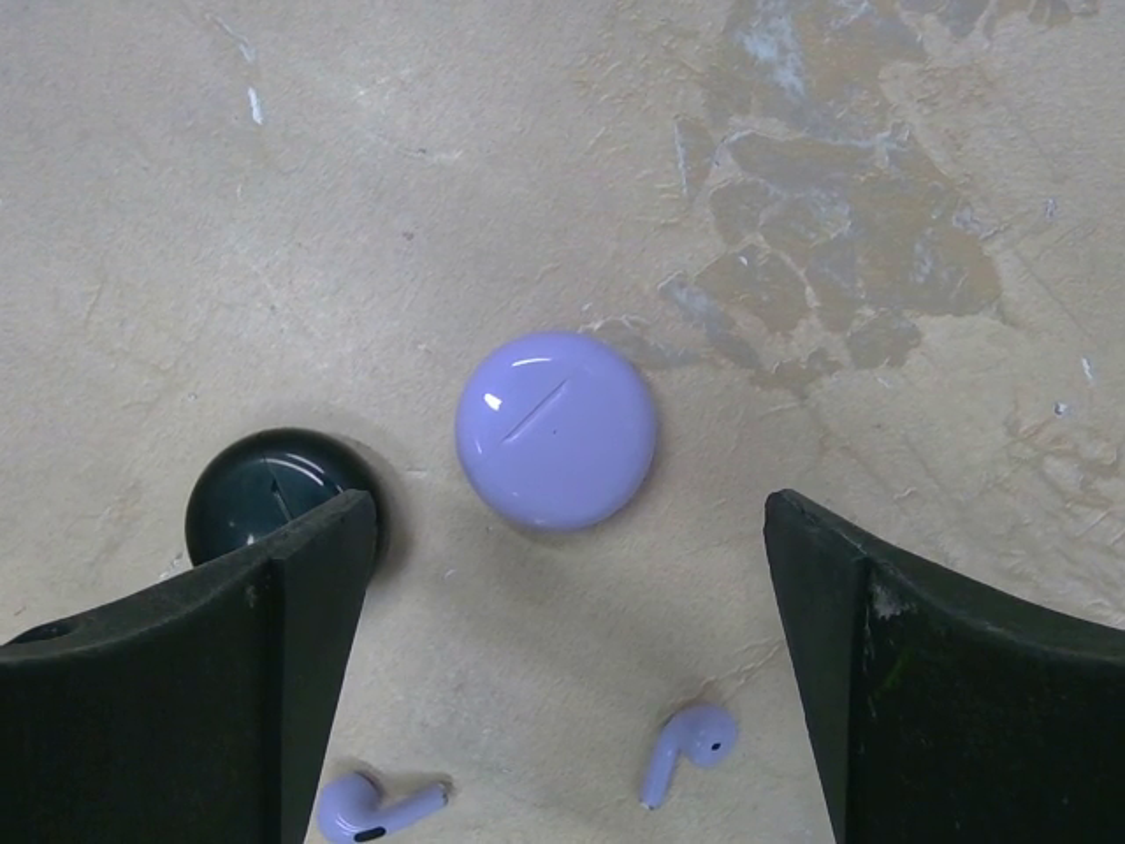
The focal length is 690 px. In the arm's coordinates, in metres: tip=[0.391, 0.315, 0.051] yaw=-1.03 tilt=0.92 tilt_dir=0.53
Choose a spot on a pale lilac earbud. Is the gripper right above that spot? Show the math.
Pale lilac earbud: at (700, 730)
Spot straight below the gripper: (568, 499)
Gap right in the image ≈ 0.033 m
Gap up in the image ≈ -0.061 m
Image right, in the arm's axes = (cos(yaw), sin(yaw)) = (cos(-1.03), sin(-1.03)) = (0.515, -0.857)
Image up, in the arm's axes = (-sin(yaw), cos(yaw)) = (0.857, 0.515)
Move = gap right * image right + gap up * image up = 0.033 * (0.515, -0.857) + (-0.061) * (0.857, 0.515) = (-0.035, -0.060) m
New position = tip + move = (0.391, 0.315) + (-0.035, -0.060) = (0.356, 0.255) m
Distance to move = sqrt((-0.035)^2 + (-0.060)^2) = 0.069 m
Lined up (within 0.02 m)? 0.069 >= 0.02, so no
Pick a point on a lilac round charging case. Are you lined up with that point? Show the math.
Lilac round charging case: at (556, 414)
Spot straight below the gripper: (568, 499)
Gap right in the image ≈ -0.003 m
Gap up in the image ≈ 0.020 m
Image right, in the arm's axes = (cos(yaw), sin(yaw)) = (cos(-1.03), sin(-1.03)) = (0.515, -0.857)
Image up, in the arm's axes = (-sin(yaw), cos(yaw)) = (0.857, 0.515)
Move = gap right * image right + gap up * image up = -0.003 * (0.515, -0.857) + 0.020 * (0.857, 0.515) = (0.016, 0.013) m
New position = tip + move = (0.391, 0.315) + (0.016, 0.013) = (0.407, 0.328) m
Distance to move = sqrt(0.016^2 + 0.013^2) = 0.021 m
Lined up (within 0.02 m)? 0.021 >= 0.02, so no
